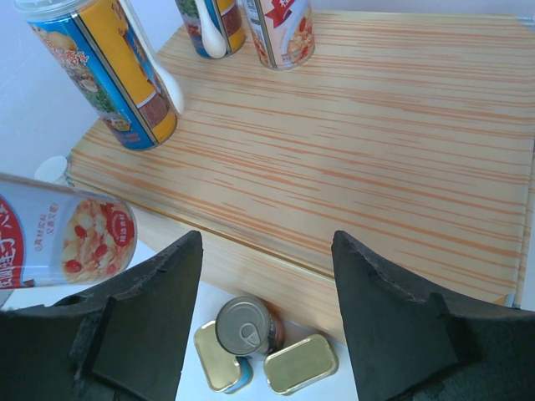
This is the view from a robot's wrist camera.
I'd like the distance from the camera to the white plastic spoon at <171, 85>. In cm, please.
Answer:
Close to 30.6 cm.
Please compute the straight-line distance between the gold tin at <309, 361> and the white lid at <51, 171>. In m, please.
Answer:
My estimate is 0.384 m.
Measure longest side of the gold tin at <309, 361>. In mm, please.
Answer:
My estimate is 95 mm.
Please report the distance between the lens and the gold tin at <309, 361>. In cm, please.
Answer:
I'd say 43.6 cm.
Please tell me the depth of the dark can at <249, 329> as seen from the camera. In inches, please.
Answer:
The depth is 16.6 in.
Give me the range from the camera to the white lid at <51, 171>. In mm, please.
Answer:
It's about 327 mm away.
